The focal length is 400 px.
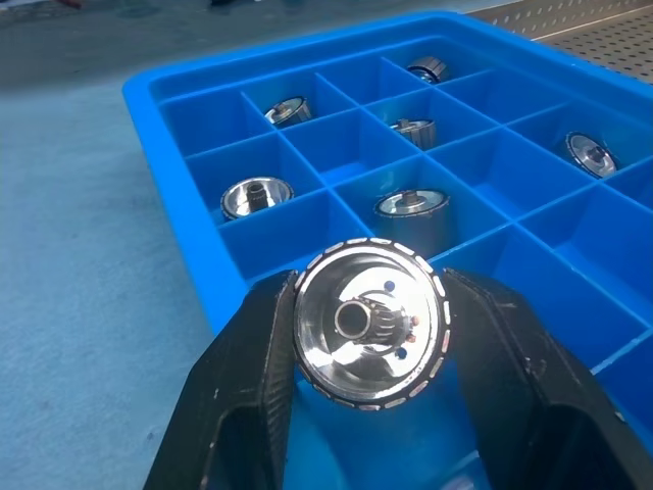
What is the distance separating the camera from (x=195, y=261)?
132 mm

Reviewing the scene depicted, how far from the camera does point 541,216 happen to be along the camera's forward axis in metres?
0.172

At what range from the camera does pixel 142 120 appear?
203 millimetres

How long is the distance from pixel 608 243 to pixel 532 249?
53mm

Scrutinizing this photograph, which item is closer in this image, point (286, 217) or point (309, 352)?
point (309, 352)

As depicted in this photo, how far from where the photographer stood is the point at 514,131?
222 mm

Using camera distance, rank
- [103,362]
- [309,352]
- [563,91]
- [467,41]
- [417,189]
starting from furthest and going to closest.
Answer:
[467,41]
[563,91]
[417,189]
[103,362]
[309,352]

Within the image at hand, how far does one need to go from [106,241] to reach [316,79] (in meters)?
0.165

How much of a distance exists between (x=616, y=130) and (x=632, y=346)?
0.146 metres

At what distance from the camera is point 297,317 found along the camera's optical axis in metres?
0.096

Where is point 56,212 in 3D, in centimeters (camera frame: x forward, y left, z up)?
(24.7, 16.9, 2.3)

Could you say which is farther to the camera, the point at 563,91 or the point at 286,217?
the point at 563,91

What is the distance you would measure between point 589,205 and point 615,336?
75 mm

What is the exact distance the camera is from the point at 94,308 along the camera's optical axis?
7.48 inches

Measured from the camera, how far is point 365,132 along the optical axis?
0.774ft

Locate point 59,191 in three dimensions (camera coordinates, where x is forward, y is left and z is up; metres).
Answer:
(0.263, 0.178, 0.038)

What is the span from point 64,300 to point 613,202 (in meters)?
0.261

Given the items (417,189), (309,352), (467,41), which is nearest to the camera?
(309,352)

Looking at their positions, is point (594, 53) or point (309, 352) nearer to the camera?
point (309, 352)

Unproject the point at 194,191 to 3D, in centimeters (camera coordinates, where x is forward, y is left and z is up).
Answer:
(15.9, 5.3, 2.3)

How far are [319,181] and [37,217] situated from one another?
185mm

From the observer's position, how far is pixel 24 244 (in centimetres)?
22.7

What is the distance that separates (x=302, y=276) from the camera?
3.96 inches
